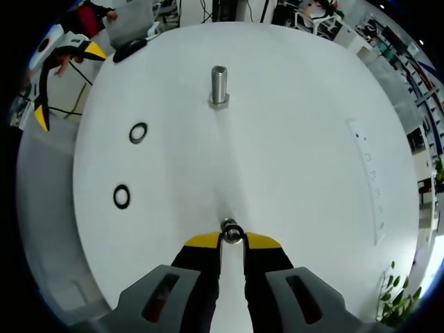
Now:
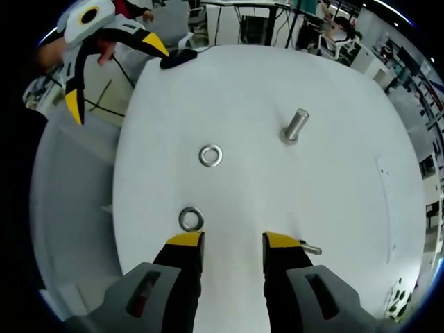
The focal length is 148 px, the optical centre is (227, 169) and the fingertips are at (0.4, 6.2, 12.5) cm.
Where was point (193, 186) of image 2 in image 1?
[125, 165]
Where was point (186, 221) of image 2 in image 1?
[120, 199]
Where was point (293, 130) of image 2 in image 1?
[218, 92]
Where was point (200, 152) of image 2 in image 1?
[131, 131]
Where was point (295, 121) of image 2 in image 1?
[214, 81]
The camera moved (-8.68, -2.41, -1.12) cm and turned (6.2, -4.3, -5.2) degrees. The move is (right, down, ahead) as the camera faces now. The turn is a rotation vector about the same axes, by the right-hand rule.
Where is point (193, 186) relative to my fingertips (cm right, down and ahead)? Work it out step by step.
In image 1: (125, 165)
Lens distortion: too large to triangulate
Depth by eye ≈ 19.9 cm
Right of the camera ≈ -4.7 cm
Down from the camera ≈ 2.4 cm
Offset = (right, down, depth) − fingertips = (-4.7, 2.4, 19.9) − (0.4, 6.2, 12.5) = (-5.1, -3.8, 7.4) cm
If I closed now, would that point be between the fingertips? no
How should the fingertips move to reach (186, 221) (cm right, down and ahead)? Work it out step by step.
In image 1: (120, 199)
Lens distortion: too large to triangulate
Depth by eye ≈ 18.3 cm
Right of the camera ≈ -5.4 cm
Down from the camera ≈ 6.8 cm
Offset = (right, down, depth) − fingertips = (-5.4, 6.8, 18.3) − (0.4, 6.2, 12.5) = (-5.8, 0.6, 5.8) cm
If I closed now, would that point be between the fingertips? no
